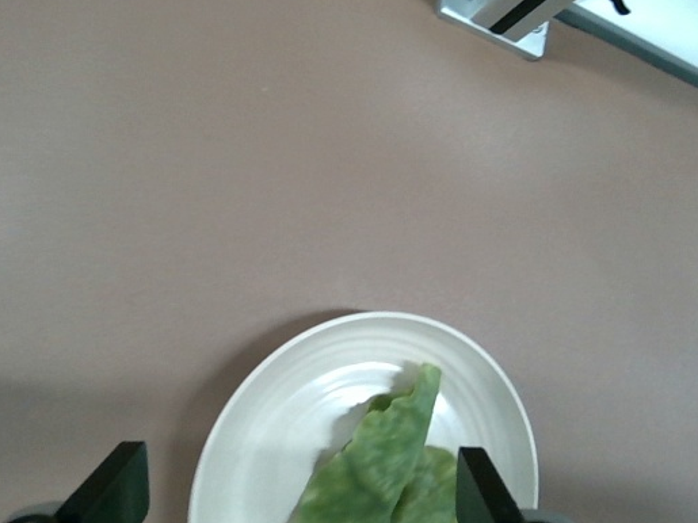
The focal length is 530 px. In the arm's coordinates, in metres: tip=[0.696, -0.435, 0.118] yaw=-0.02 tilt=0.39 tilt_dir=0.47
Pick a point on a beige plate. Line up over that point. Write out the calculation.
Beige plate: at (266, 457)
Going straight down, the gripper lands at: (245, 417)
Gap right in the image ≈ 0.012 m
Gap up in the image ≈ -0.023 m
Image right, in the arm's axes = (cos(yaw), sin(yaw)) = (cos(-0.02), sin(-0.02)) = (1.000, -0.020)
Image up, in the arm's axes = (-sin(yaw), cos(yaw)) = (0.020, 1.000)
Move = gap right × image right + gap up × image up = 0.012 × (1.000, -0.020) + (-0.023) × (0.020, 1.000) = (0.012, -0.023) m
Goal = tip + move = (0.696, -0.435) + (0.012, -0.023) = (0.708, -0.458) m
Length of the move = √(0.012² + (-0.023)²) = 0.026 m
Lined up already (within 0.02 m)? 0.026 ≥ 0.02, so no
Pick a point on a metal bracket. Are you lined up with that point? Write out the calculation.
Metal bracket: at (495, 3)
Going straight down, the gripper lands at: (245, 417)
Gap right in the image ≈ 0.148 m
Gap up in the image ≈ 0.237 m
Image right, in the arm's axes = (cos(yaw), sin(yaw)) = (cos(-0.02), sin(-0.02)) = (1.000, -0.020)
Image up, in the arm's axes = (-sin(yaw), cos(yaw)) = (0.020, 1.000)
Move = gap right × image right + gap up × image up = 0.148 × (1.000, -0.020) + 0.237 × (0.020, 1.000) = (0.153, 0.234) m
Goal = tip + move = (0.696, -0.435) + (0.153, 0.234) = (0.849, -0.201) m
Length of the move = √(0.153² + 0.234²) = 0.280 m
Lined up (within 0.02 m)? 0.280 ≥ 0.02, so no
